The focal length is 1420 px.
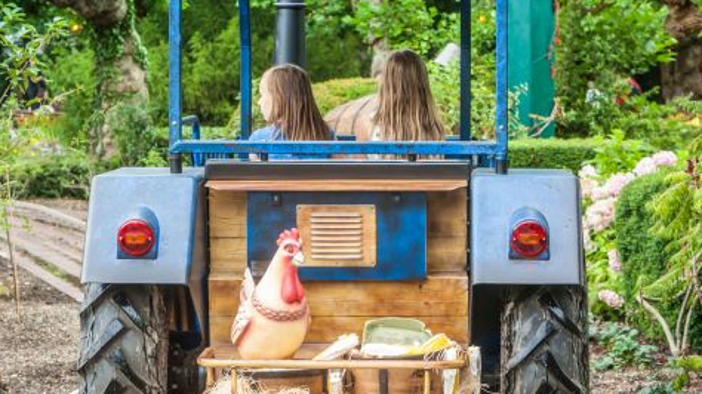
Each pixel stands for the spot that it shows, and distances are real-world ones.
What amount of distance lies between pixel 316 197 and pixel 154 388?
874 millimetres

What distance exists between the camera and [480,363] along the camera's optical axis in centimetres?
479

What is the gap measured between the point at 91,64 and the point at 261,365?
814 inches

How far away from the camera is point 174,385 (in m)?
5.14

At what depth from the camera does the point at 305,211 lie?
500cm

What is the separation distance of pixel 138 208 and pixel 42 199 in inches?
674

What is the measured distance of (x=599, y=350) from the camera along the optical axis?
964cm

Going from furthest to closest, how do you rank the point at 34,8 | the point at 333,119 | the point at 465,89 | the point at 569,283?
the point at 34,8
the point at 333,119
the point at 465,89
the point at 569,283

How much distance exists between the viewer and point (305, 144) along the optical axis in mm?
4941

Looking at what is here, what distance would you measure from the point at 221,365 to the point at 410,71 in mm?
1950

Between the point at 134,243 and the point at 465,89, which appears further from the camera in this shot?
the point at 465,89

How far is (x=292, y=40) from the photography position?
1085 cm

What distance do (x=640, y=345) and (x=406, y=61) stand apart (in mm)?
3650

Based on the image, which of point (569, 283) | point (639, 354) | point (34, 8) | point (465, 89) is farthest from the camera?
point (34, 8)

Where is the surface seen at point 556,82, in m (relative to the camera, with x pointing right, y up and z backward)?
(2.45, 1.37, -17.10)

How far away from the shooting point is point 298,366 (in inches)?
177

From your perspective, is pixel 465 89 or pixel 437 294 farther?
pixel 465 89

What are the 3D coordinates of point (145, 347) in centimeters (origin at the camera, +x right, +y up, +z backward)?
(-69, -50, -473)

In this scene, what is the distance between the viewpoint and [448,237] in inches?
200

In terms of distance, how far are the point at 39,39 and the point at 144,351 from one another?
4.28 meters

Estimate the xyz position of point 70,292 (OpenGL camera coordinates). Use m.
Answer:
(-2.48, -0.85, -12.49)

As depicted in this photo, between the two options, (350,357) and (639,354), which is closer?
(350,357)

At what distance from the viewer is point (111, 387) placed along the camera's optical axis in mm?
4654
